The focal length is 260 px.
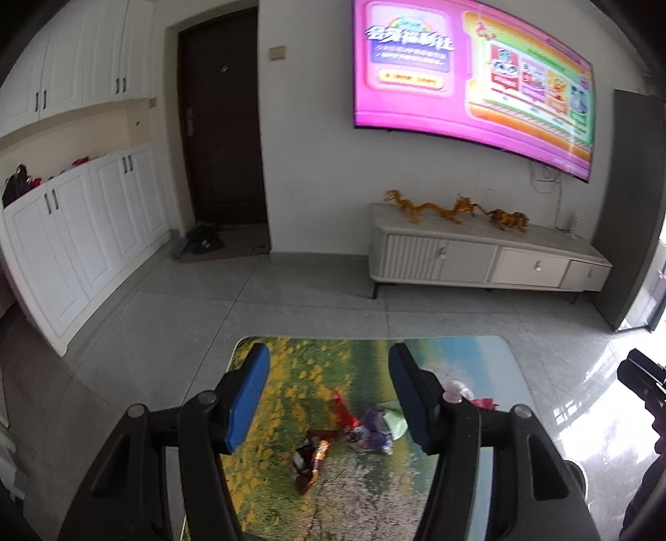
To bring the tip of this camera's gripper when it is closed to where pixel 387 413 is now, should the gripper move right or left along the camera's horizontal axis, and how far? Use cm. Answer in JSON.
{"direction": "right", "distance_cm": 8.4}

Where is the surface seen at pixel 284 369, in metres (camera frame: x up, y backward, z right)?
(-0.160, -0.435, -0.082)

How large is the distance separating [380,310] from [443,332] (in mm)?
330

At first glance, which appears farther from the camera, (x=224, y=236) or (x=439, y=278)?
(x=224, y=236)

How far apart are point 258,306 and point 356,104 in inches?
43.37

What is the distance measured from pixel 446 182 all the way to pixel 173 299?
1.679 meters

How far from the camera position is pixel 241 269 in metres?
1.564

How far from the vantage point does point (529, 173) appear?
106.4 cm

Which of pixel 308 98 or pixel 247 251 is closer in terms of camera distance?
pixel 308 98

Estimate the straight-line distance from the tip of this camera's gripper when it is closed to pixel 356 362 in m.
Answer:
0.339

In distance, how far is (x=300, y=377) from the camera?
42.3cm

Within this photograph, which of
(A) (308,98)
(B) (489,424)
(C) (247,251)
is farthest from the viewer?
(C) (247,251)

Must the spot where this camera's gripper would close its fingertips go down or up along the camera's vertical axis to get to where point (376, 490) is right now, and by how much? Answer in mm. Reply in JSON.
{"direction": "down", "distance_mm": 251}

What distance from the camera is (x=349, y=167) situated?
120.7 centimetres

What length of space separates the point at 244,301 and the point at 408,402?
1.322 m

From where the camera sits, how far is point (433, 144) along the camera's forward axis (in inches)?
42.15

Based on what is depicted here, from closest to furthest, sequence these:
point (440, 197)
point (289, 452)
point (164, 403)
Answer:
point (289, 452), point (164, 403), point (440, 197)

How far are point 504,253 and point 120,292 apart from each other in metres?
2.425

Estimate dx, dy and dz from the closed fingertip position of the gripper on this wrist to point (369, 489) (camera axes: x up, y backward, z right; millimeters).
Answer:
(-249, -128, 54)

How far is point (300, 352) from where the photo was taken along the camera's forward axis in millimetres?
467

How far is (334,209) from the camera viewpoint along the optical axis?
1354 millimetres

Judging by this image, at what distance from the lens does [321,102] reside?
1.030 meters

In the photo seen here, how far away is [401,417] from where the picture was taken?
1.059 feet

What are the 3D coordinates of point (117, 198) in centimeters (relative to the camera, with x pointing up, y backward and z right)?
(58.4, -128.0, -150.6)

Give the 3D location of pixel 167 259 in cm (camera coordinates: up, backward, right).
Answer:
(16.4, -171.7, -127.2)

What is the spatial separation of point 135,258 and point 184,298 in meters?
0.746
